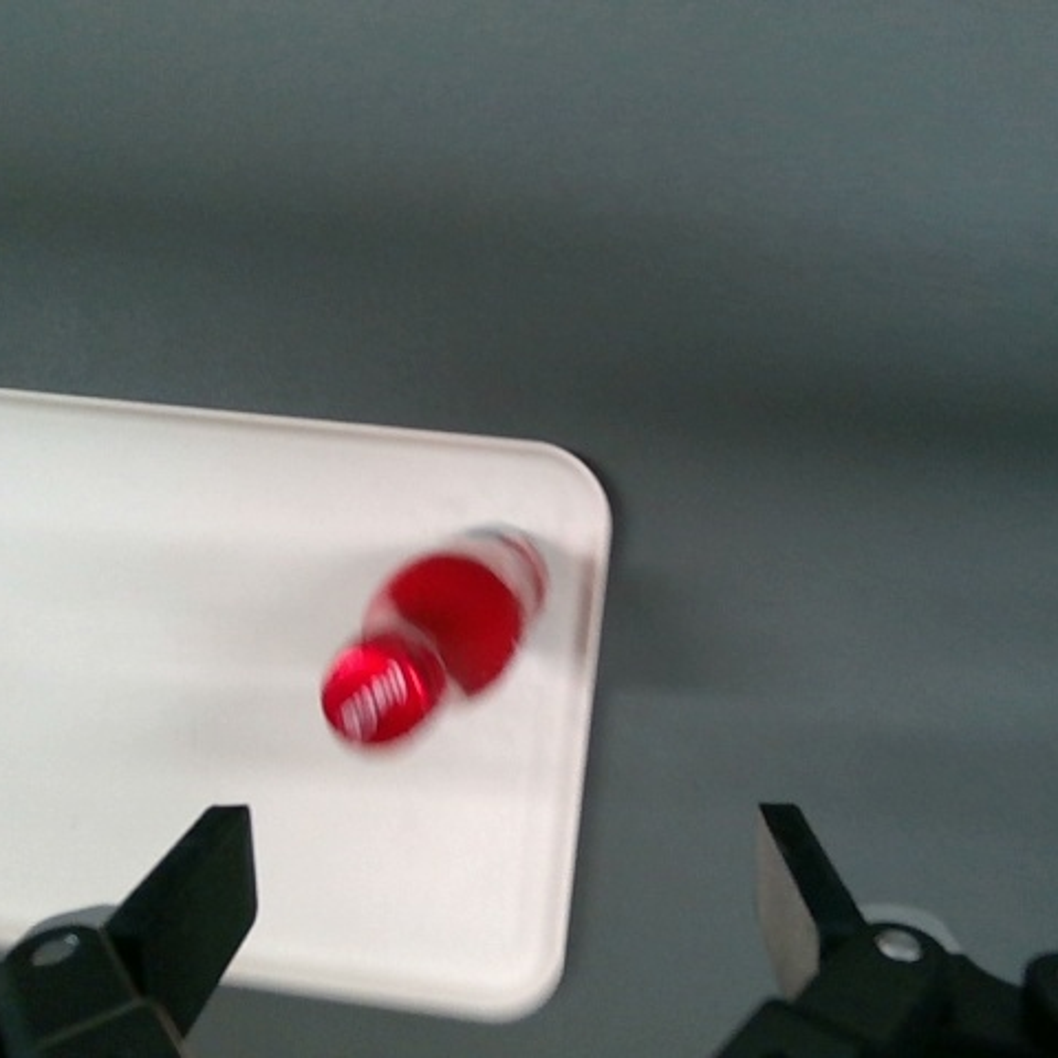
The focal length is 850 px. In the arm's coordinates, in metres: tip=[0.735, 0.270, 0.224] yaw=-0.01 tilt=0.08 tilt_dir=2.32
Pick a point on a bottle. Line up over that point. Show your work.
Bottle: pixel (433, 635)
Spot straight below the gripper: (557, 608)
Error right in the image ≈ -0.029 m
Error up in the image ≈ 0.016 m (as if seen from straight overhead; perspective puts the point's pixel below the landing spot)
Image right, in the arm's axes = (cos(yaw), sin(yaw)) = (cos(-0.01), sin(-0.01)) = (1.000, -0.010)
Image up, in the arm's axes = (-sin(yaw), cos(yaw)) = (0.010, 1.000)
Move = error right · image right + error up · image up = -0.029 · (1.000, -0.010) + 0.016 · (0.010, 1.000) = (-0.029, 0.016) m
Target = tip + move = (0.735, 0.270) + (-0.029, 0.016) = (0.706, 0.286) m
Length of the move = √((-0.029)² + 0.016²) = 0.033 m
Lined up before the move (within 0.02 m)? 0.033 ≥ 0.02, so no
